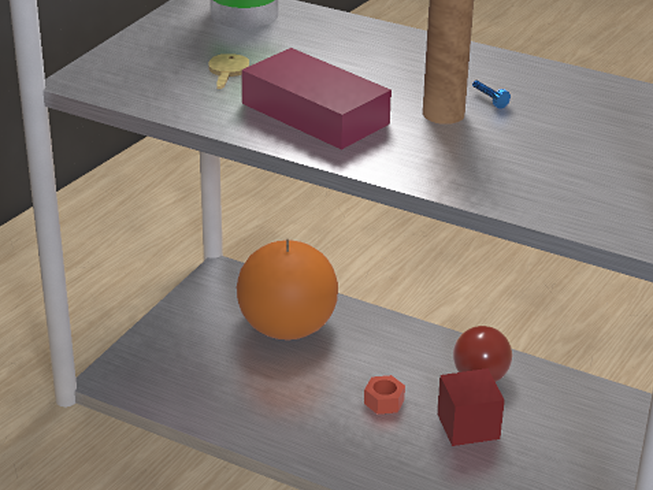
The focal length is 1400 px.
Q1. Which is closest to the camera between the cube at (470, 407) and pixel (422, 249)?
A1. cube at (470, 407)

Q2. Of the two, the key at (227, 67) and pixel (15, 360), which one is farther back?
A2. pixel (15, 360)

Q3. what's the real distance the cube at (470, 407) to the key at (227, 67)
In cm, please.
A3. 28.0

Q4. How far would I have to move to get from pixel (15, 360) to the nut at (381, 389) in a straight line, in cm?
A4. 27.7

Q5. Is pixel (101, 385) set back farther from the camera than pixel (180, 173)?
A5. Nope

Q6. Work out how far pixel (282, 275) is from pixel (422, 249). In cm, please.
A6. 20.4

